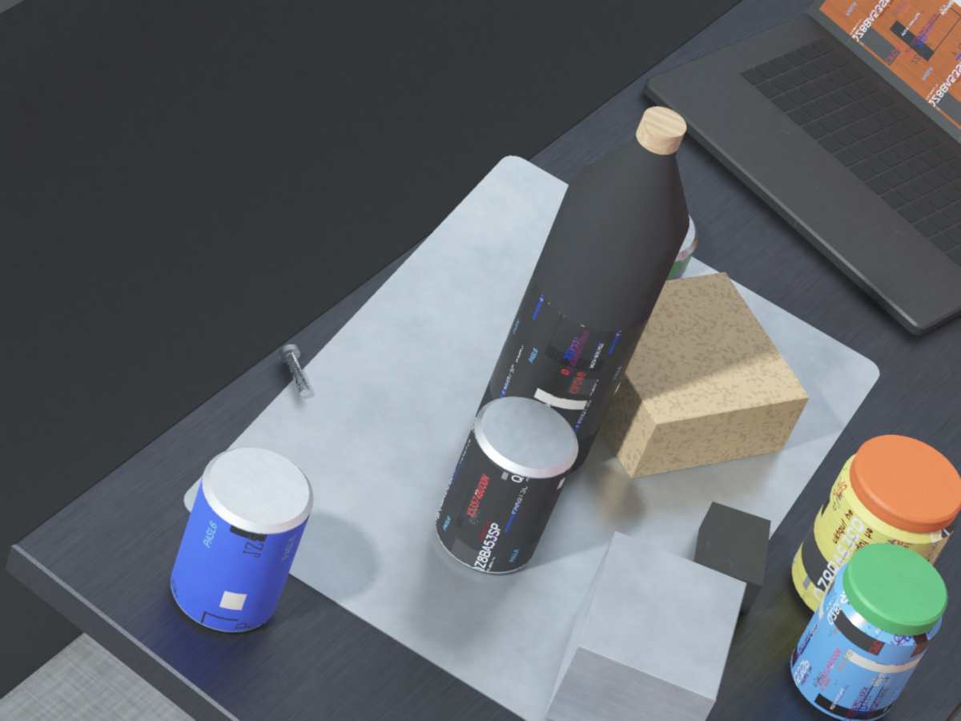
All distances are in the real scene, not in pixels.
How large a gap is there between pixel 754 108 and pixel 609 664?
72.2cm

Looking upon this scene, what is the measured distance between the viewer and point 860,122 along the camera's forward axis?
250.1 centimetres

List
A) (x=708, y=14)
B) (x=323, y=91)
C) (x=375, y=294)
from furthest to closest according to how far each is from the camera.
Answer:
(x=708, y=14) → (x=323, y=91) → (x=375, y=294)

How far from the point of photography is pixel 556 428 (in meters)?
1.99

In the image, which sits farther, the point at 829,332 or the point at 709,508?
the point at 829,332

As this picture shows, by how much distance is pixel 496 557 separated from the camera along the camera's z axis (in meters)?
2.01

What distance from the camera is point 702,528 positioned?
2.10 meters

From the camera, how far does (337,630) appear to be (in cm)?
195.6

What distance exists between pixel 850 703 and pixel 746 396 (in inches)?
10.10

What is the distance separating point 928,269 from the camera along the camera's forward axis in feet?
7.83

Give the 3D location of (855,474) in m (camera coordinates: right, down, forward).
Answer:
(0.262, 0.080, 2.023)

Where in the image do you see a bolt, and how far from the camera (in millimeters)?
[291,359], 2107 millimeters

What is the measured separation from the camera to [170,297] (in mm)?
2538

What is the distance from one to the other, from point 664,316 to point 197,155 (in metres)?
0.46

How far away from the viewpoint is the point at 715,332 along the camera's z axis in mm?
2180

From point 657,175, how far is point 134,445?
34.99 inches

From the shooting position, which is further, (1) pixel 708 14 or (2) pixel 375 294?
(1) pixel 708 14

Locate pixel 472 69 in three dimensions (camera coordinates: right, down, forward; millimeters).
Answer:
(-8, -285, 2832)

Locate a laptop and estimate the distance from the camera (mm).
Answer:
(847, 139), 2478 mm
